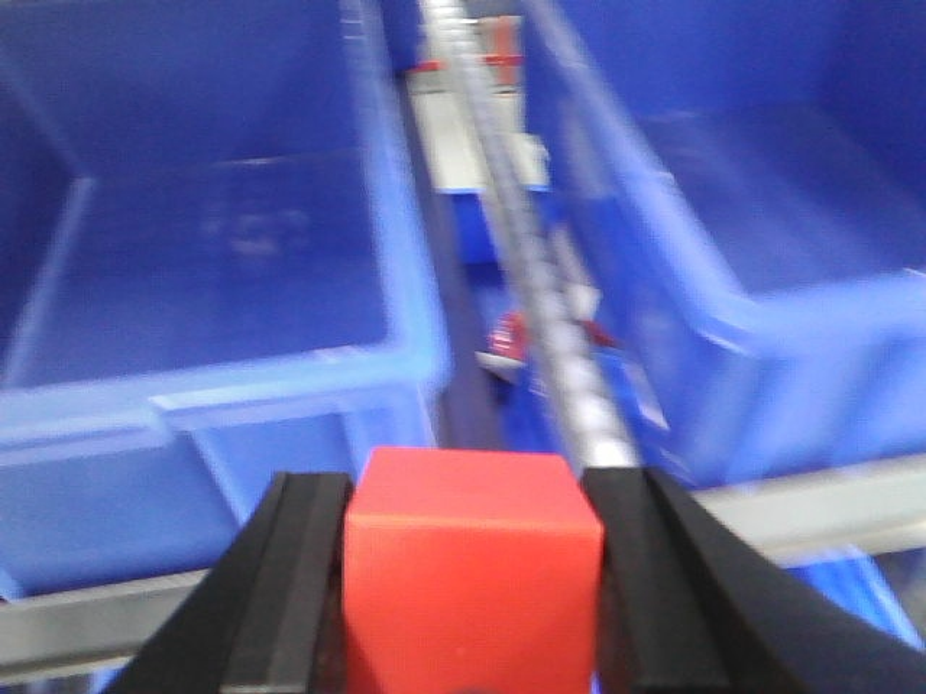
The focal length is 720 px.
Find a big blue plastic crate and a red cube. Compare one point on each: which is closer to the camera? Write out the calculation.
Big blue plastic crate: pixel (220, 314), depth ≈ 57.6 cm
Red cube: pixel (473, 548), depth ≈ 9.3 cm
Comparison: 9.3 < 57.6
Closer: red cube
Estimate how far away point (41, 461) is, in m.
0.320
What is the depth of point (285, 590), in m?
0.084
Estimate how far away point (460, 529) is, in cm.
9.2
